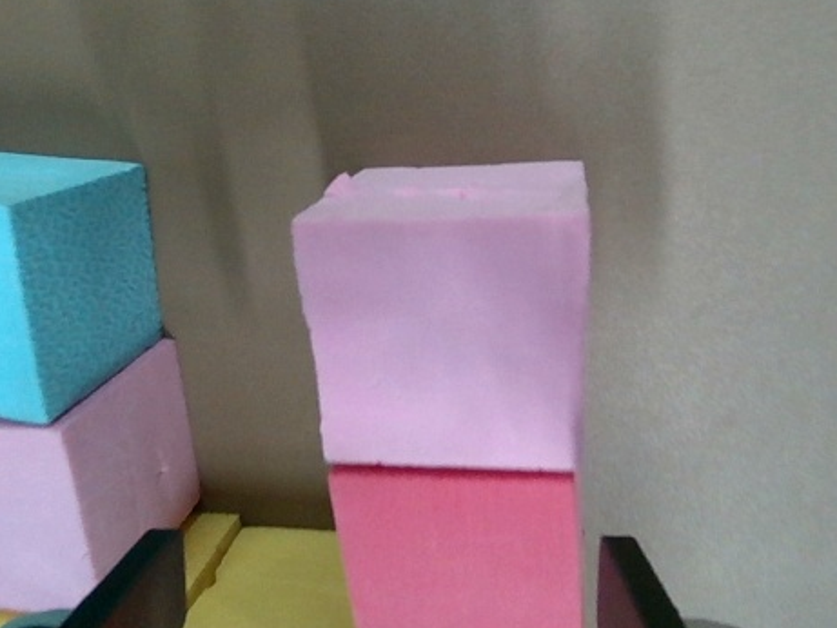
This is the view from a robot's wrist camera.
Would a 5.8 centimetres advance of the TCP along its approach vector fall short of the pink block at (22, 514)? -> No.
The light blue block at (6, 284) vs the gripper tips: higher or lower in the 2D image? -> The light blue block at (6, 284) is higher in the 2D image.
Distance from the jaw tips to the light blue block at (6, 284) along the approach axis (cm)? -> Moving straight along its axis, the tool tip reaches the level of the light blue block at (6, 284) after 1.0 centimetres.
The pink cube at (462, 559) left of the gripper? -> No.
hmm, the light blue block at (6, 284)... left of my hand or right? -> In the photo, the light blue block at (6, 284) is found to the left of the gripper.
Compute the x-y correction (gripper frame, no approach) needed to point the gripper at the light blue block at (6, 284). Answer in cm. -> The alignment correction needed for the light blue block at (6, 284) in the tool frame is 9.4 centimetres to the left and 6.7 centimetres up.
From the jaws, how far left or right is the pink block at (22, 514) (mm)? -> Seen from the wrist camera, the pink block at (22, 514) is offset from the fingertips by 106 millimetres to the left.
